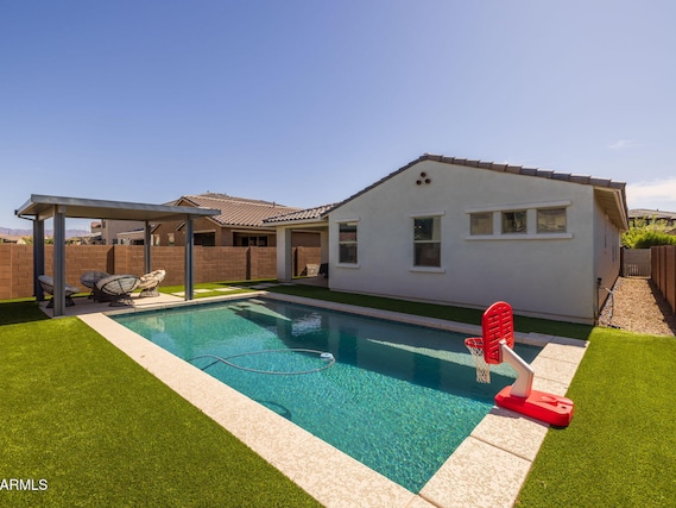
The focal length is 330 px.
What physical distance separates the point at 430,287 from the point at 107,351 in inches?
385

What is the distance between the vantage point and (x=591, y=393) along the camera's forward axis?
4.49 metres

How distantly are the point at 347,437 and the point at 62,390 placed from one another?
13.1 ft

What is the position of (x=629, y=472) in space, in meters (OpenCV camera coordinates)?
(2.56, 1.92, 2.83)

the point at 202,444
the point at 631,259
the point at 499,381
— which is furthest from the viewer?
the point at 631,259

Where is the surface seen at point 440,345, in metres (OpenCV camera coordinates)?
(2.48, 2.22, 7.85)

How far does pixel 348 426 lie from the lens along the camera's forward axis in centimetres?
451

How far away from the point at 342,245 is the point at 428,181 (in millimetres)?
5098

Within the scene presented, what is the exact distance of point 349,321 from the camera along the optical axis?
34.2ft

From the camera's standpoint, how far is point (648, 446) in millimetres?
3220

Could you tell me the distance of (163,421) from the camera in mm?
3723

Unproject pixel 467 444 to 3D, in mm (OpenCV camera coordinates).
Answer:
(1353, 1981, 3374)

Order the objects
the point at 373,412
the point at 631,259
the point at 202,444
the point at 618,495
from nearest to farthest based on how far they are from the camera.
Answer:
the point at 618,495, the point at 202,444, the point at 373,412, the point at 631,259

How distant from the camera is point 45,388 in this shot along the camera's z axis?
4.64 m

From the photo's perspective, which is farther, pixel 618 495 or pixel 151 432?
pixel 151 432

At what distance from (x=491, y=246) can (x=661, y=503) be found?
8696 millimetres

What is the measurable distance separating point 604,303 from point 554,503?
42.7 feet

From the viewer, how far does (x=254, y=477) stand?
276 centimetres

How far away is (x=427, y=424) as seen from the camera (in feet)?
14.7

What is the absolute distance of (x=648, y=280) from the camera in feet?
70.2

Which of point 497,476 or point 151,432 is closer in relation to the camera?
point 497,476

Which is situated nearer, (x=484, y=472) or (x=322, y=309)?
(x=484, y=472)

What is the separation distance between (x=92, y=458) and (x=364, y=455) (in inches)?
108
